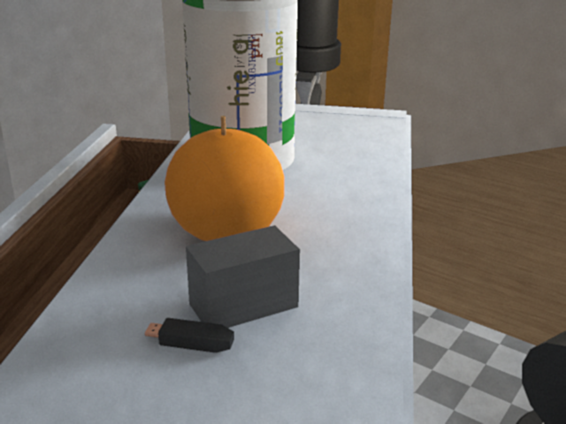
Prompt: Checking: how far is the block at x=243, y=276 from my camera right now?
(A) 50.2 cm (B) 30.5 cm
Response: B

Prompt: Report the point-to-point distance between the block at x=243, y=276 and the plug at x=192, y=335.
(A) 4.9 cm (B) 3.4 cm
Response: B

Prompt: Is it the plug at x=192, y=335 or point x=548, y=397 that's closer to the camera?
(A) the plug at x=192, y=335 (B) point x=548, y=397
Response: A

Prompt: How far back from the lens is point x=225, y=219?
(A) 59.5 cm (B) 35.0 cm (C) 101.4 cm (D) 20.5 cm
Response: B

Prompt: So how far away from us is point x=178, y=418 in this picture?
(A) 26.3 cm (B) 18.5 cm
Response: A

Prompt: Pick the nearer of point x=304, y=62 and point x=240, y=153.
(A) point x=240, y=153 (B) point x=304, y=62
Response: A

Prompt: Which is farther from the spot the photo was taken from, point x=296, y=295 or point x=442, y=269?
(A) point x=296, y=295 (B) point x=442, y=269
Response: B

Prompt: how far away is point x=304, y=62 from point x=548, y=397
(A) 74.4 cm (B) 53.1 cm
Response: B

